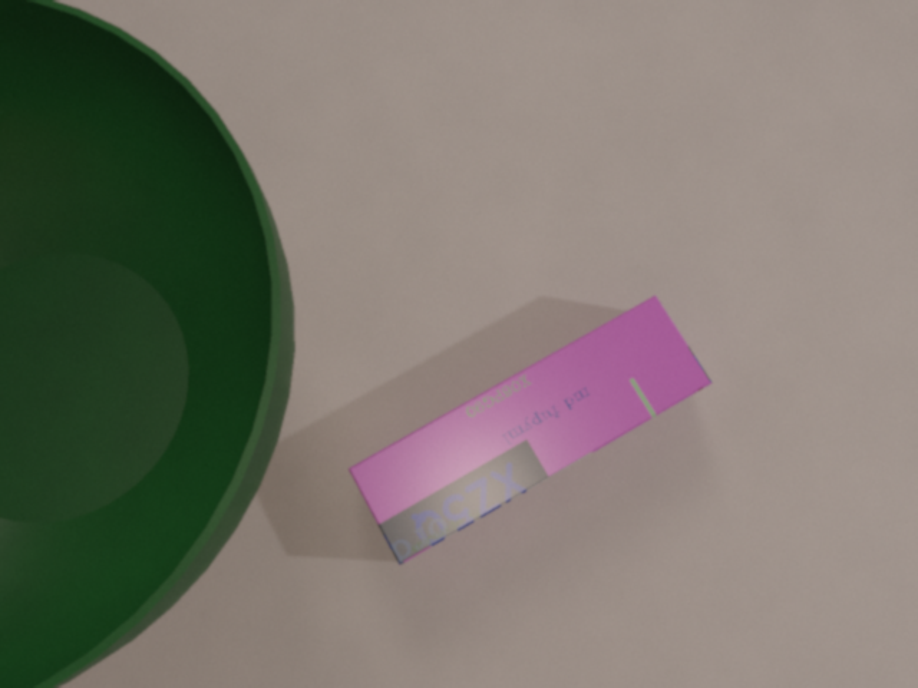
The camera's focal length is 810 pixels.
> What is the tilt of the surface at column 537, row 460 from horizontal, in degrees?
Around 0°.
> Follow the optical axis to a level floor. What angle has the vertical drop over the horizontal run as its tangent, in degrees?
Around 77°.
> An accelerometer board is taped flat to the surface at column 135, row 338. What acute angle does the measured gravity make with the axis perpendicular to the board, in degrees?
Around 0°.
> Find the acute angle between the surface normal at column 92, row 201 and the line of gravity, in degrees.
Around 36°.
